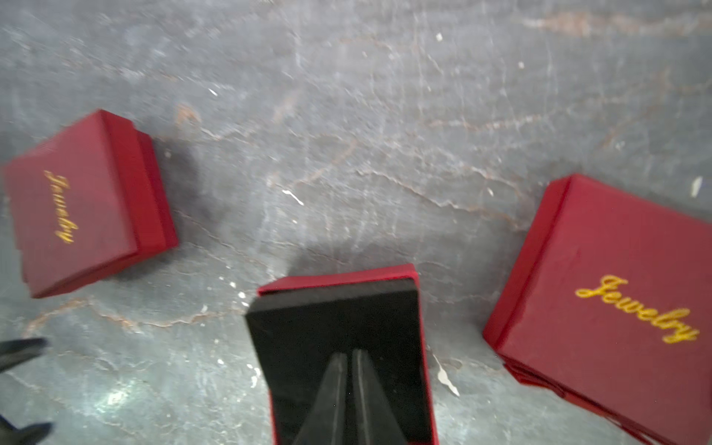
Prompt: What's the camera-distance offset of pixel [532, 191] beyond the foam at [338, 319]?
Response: 2.9 cm.

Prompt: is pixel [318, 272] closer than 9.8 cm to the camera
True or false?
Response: False.

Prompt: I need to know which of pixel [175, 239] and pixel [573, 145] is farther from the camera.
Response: Pixel [175, 239].

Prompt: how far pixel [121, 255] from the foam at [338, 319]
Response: 13.3 cm.

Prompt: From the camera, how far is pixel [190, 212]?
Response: 17.4 cm.

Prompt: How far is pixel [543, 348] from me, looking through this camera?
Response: 11.1 cm.

